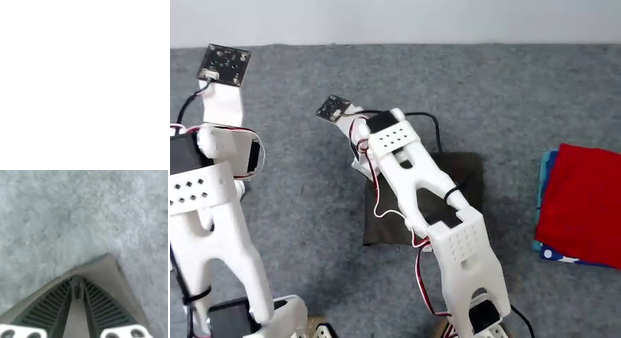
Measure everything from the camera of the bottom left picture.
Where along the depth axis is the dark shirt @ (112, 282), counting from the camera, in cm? about 13.7 cm
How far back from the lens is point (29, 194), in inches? about 4.7 in
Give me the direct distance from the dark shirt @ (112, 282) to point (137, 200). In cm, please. about 7.0 cm
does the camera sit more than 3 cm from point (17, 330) yes
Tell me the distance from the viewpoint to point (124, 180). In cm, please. about 12.0 cm
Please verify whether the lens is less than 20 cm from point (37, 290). yes
